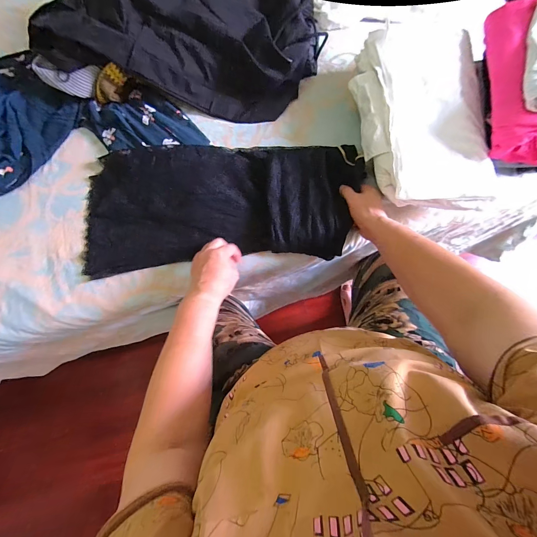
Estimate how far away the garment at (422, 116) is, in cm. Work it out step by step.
Edges: (402, 24), (437, 207)
Actual size ≈ 34.3 cm
Size in pixels = sqrt((437 - 402)^2 + (207 - 24)^2) = 186 px
Focal length ≈ 270 px
Distance = focal length * actual size / size in pixels = 270 * 34.3 / 186 = 49.8 cm
